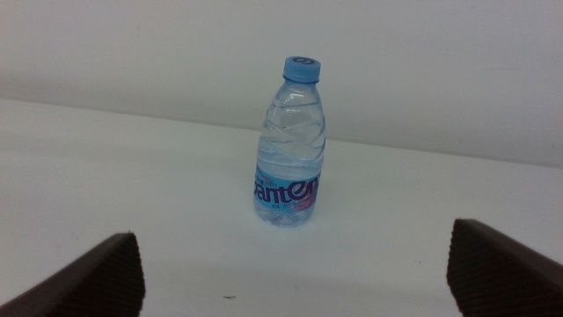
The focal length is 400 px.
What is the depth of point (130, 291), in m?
0.112
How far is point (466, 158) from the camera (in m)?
0.624
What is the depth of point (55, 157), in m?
0.467
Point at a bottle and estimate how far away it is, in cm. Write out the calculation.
Position in the image: (292, 137)
Opposite edges: (282, 226), (301, 58)
Size in the image = √((301 - 282)² + (226 - 58)²) = 169 px
Physical size ≈ 15.9 cm
Depth = focal length × physical size / size in the image = 400 × 15.9 / 169 = 37.6 cm
